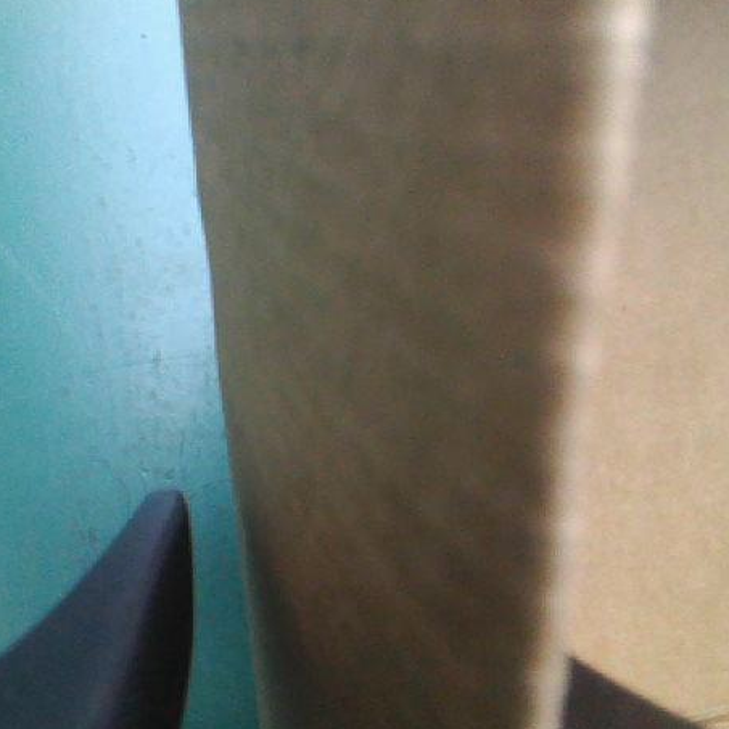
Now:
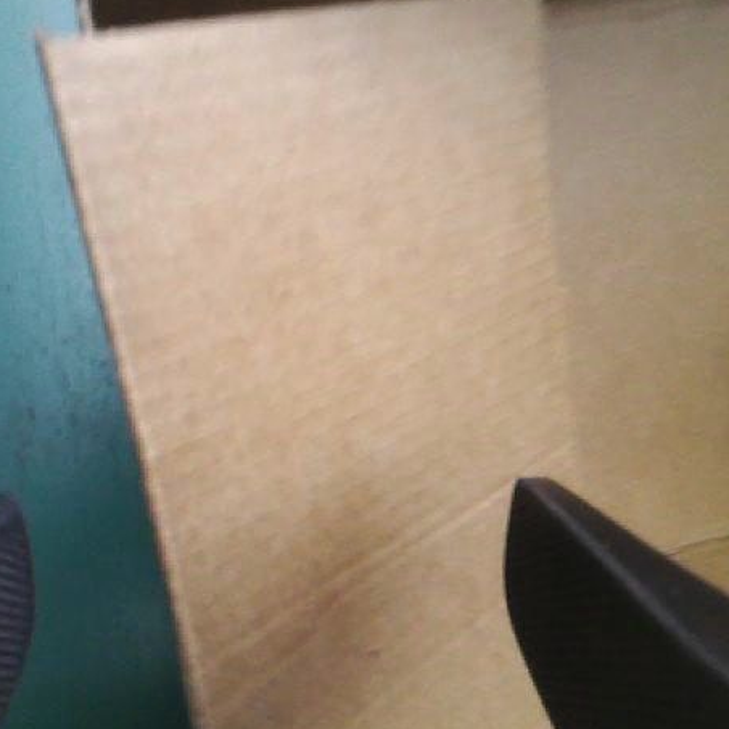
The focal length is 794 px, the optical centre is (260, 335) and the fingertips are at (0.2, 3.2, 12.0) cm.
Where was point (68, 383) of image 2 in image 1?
[133, 493]
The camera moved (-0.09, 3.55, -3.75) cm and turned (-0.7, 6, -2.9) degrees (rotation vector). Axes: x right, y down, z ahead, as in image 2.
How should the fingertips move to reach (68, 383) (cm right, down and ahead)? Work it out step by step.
In image 1: (133, 493)
Lens distortion: small
Without the rotation = (133, 493) rotated by (0.7, -6, 2.9) degrees = (39, 478)
Disparity in y = 478 - 383 = 95 px
Pixels from centre = 478 - 335 = 143 px
Depth = (focal length · move down - pixels from centre · move ahead) / disparity = (794 · 3.55 - 143 · (-3.75)) / 95 = (2818.7 - (-536.25)) / 95 = 3354.95 / 95 = 35.3 cm
Right of the camera = (x - centre x) · depth / focal length = (68 - 260) · 35.3 / 794 = -8.5 cm
Down from the camera = (y - centre y) · depth / focal length = (383 - 335) · 35.3 / 794 = 2.1 cm
From the fingertips = (right, down, depth) - fingertips = (-8.5, 2.1, 35.3) - (0.2, 3.2, 12.0) = (-8.7, -1.1, 23.3) cm
Would closing now pinch that exact spot? no
